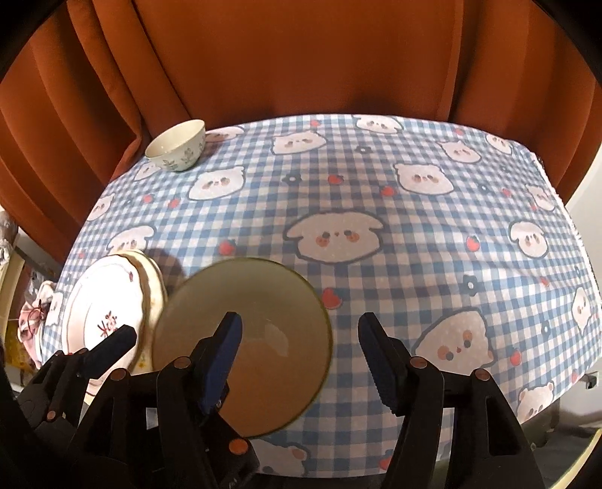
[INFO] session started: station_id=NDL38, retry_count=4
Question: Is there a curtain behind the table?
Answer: Yes, a curtain hangs behind the table.

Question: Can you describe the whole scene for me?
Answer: A table is covered with a blue and white checked cloth printed with cartoon animal faces and small red shapes. Several dishes sit on its left side, including a small floral bowl near the back. Black gripper parts reach in from the bottom, and a rust-orange curtain hangs behind.

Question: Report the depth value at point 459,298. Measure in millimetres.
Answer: 216 mm

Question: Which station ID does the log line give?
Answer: NDL38

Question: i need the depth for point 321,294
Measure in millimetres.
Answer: 238 mm

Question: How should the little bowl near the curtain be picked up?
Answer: Gently, by its rim

